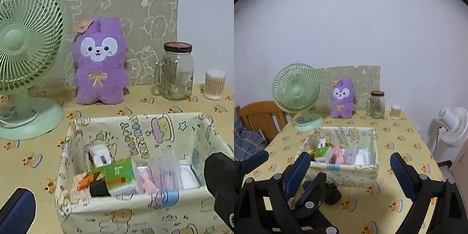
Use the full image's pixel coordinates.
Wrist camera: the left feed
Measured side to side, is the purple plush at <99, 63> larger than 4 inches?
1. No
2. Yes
2

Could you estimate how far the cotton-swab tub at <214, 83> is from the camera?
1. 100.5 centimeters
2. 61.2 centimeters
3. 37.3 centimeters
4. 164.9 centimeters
2

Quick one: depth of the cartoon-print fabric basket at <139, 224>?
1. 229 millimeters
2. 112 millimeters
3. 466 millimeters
1

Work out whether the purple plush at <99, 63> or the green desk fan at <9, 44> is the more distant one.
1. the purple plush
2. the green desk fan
1

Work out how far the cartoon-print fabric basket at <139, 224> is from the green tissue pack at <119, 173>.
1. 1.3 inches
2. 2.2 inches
2

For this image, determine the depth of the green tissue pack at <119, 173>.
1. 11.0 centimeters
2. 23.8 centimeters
2

